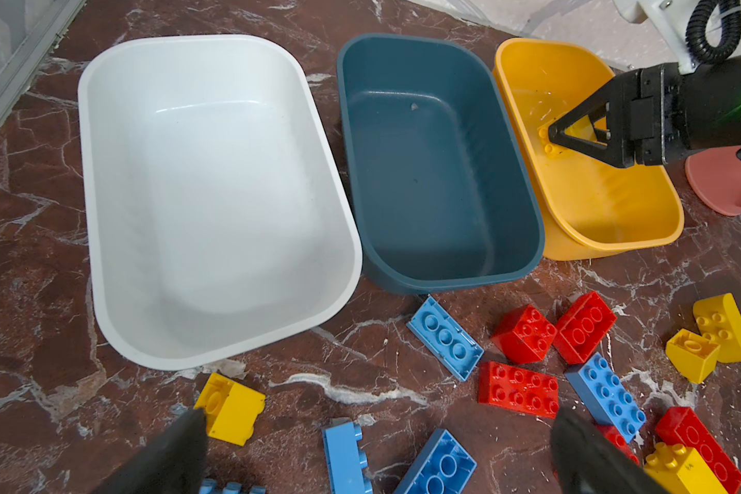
Q1. is the yellow lego @ (230, 402) to the right of the robot's gripper? Yes or no?
A1. No

Q2. left or right: gripper position relative to the yellow tub @ (612, 211) in the image?
A2. left

Q3. Relative to the yellow tub @ (612, 211), is the white tub @ (223, 239) on the left or the right in the image?
A3. left

Q4. is the yellow tub @ (612, 211) farther from the camera than the yellow lego @ (230, 402) or closer? one word please
A4. farther

Q5. Looking at the frame, which way is the white tub @ (223, 239) from the yellow lego @ (230, 402), up or down?
A5. up

Q6. In this photo, would you say the yellow lego @ (230, 402) is down or up from the yellow tub @ (612, 211)?
A6. down

